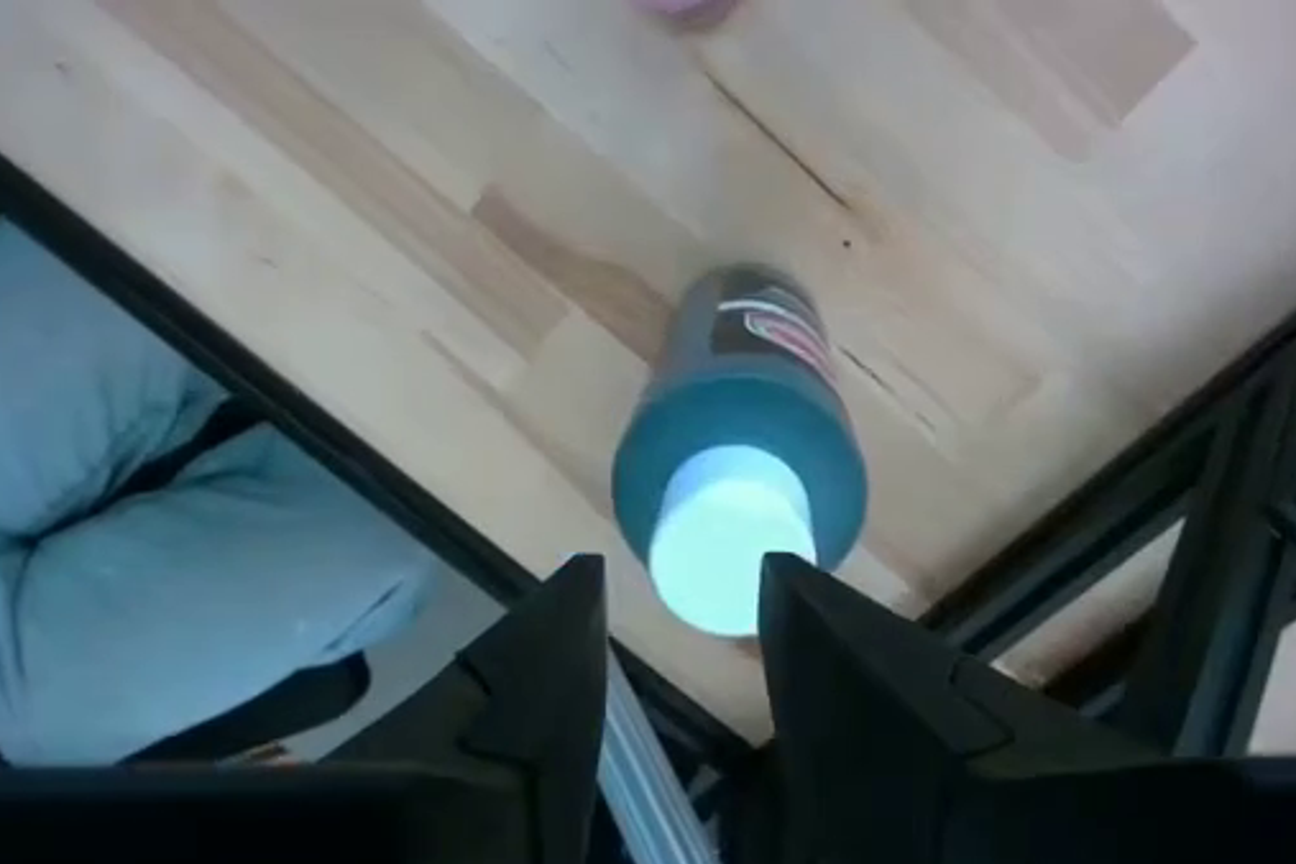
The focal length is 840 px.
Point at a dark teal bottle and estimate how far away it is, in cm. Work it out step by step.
Pixel: (742, 440)
Edge pixels: (612, 488), (848, 419)
Apparent size = sqrt((848 - 612)^2 + (488 - 419)^2) = 246 px
Actual size: about 4.6 cm
Depth = focal length * actual size / apparent size = 840 * 4.6 / 246 = 15.7 cm
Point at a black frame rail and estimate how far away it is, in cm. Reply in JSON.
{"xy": [1138, 486], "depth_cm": 26.5}
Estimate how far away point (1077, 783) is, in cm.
4.6
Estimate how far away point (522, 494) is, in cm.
32.0
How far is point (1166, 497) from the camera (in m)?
0.26
